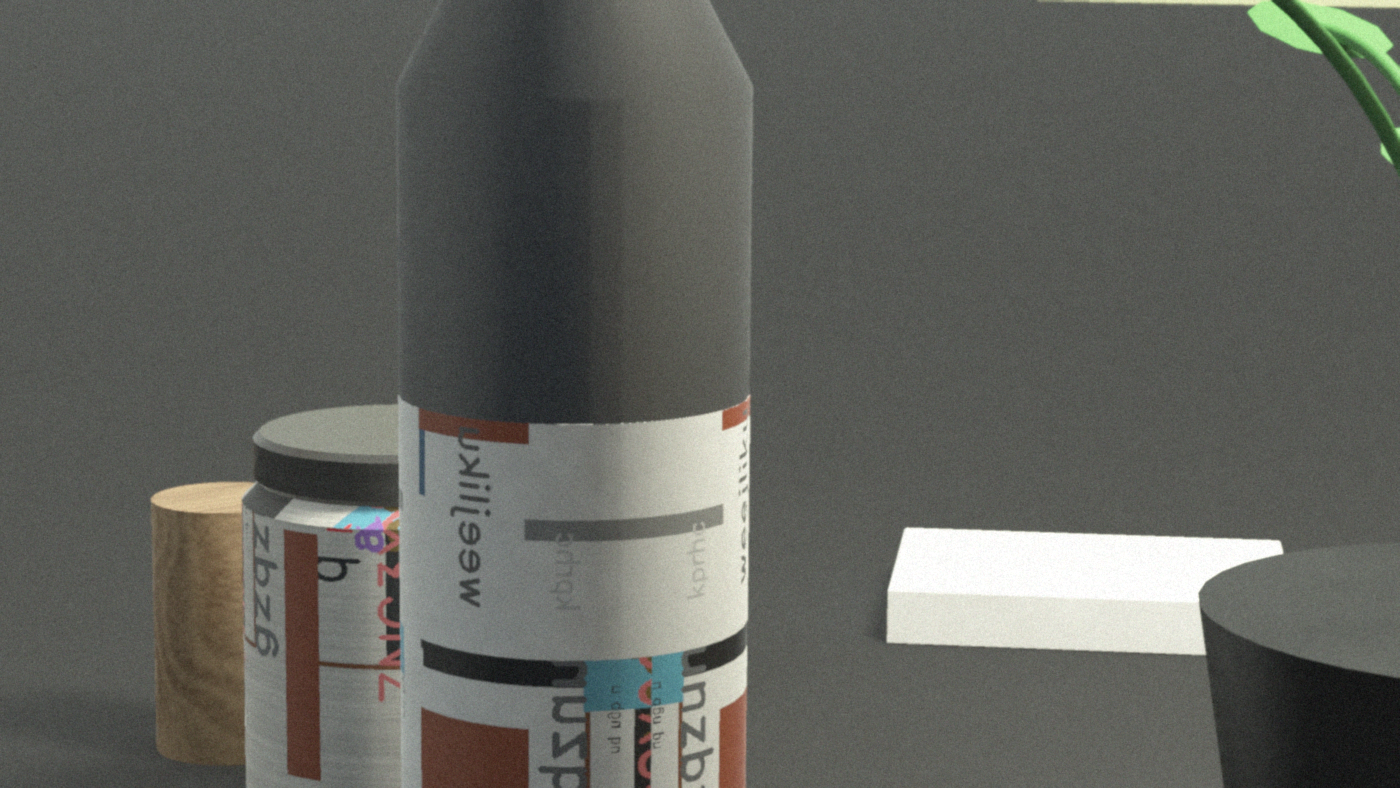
nearest pick (the box at (1057,590), pixel (445,467)) = Pixel (445,467).
pixel (280,769) depth = 912 millimetres.
pixel (554,64) distance to camera = 749 millimetres.
pixel (1265,23) observed depth = 803 millimetres.
